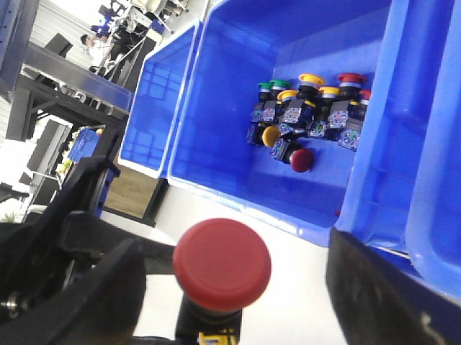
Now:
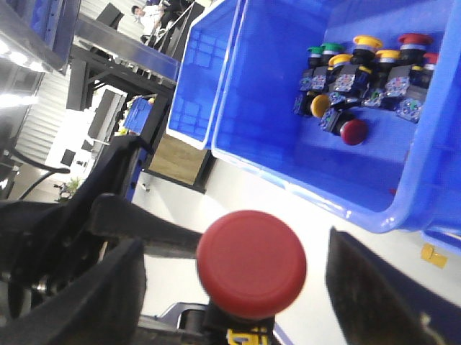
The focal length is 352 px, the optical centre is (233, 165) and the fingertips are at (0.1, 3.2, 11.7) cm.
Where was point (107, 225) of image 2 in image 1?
[79, 240]
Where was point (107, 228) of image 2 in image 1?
[79, 244]
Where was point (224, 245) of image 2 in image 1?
[198, 249]
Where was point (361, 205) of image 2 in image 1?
[311, 223]
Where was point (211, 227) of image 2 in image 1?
[186, 233]
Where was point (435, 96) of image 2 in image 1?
[370, 125]
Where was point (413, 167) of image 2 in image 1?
[355, 186]
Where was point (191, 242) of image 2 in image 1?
[162, 254]
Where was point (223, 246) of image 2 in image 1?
[198, 249]
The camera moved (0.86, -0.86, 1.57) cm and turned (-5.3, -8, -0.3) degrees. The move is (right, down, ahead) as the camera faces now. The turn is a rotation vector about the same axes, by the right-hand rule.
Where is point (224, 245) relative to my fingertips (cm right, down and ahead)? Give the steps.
Same point in image 1: (198, 249)
Lens distortion: small
With the camera's turn undone = (198, 249) rotated by (5.3, 8, 0.3) degrees = (247, 215)
Disparity in y = 215 - 245 = -30 px
Pixels from centre = 215 - 165 = 50 px
Depth = (focal length · move down - pixels from centre · move ahead) / disparity = (352 · (-0.86) - 50 · 1.57) / (-30) = (-302.72 - 78.5) / (-30) = -381.22 / (-30) = 12.7 cm
Right of the camera = (x - centre x) · depth / focal length = (224 - 233) · 12.7 / 352 = -0.3 cm
Down from the camera = (y - centre y) · depth / focal length = (245 - 165) · 12.7 / 352 = 2.9 cm
From the fingertips = (right, down, depth) - fingertips = (-0.3, 2.9, 12.7) - (0.1, 3.2, 11.7) = (-0.4, -0.3, 1.0) cm
Between the fingers? maybe
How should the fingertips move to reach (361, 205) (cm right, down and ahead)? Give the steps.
Same point in image 1: (311, 223)
Lens distortion: small
With the camera's turn undone = (311, 223) rotated by (5.3, 8, 0.3) degrees = (363, 192)
Disparity in y = 192 - 205 = -13 px
Pixels from centre = 192 - 165 = 27 px
Depth = (focal length · move down - pixels from centre · move ahead) / disparity = (352 · (-0.86) - 27 · 1.57) / (-13) = (-302.72 - 42.39) / (-13) = -345.11 / (-13) = 26.5 cm
Right of the camera = (x - centre x) · depth / focal length = (361 - 233) · 26.5 / 352 = 9.6 cm
Down from the camera = (y - centre y) · depth / focal length = (205 - 165) · 26.5 / 352 = 3.0 cm
From the fingertips = (right, down, depth) - fingertips = (9.6, 3.0, 26.5) - (0.1, 3.2, 11.7) = (9.5, -0.2, 14.8) cm
Between the fingers? no
